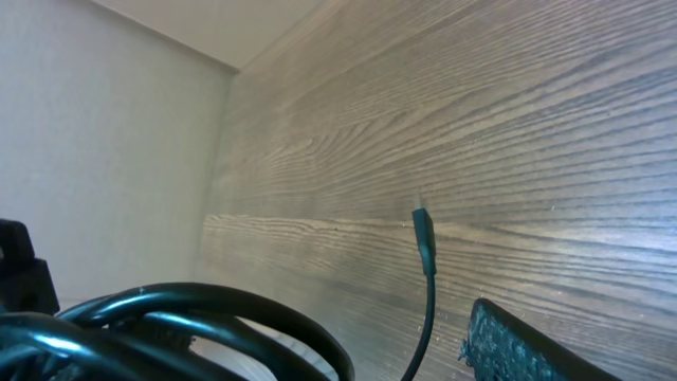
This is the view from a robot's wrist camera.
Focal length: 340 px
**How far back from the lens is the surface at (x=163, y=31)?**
About 783 millimetres from the camera.

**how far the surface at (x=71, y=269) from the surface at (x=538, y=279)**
About 849 millimetres apart.

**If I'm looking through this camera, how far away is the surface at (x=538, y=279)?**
233 millimetres from the camera.

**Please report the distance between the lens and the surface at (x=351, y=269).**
It's roughly 388 millimetres from the lens.

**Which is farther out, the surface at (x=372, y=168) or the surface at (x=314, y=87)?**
Looks like the surface at (x=314, y=87).

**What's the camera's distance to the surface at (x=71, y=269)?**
Roughly 713 millimetres from the viewpoint.

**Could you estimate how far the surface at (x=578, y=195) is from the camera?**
225 millimetres, roughly.

